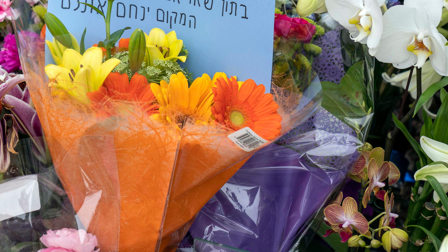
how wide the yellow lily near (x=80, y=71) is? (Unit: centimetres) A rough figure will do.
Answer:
9 centimetres.
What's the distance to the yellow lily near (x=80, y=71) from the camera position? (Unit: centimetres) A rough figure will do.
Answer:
67 centimetres.
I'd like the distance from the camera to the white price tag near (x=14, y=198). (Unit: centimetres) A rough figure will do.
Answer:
68 centimetres.
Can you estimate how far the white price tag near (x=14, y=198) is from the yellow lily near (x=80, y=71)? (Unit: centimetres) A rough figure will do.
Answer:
18 centimetres.
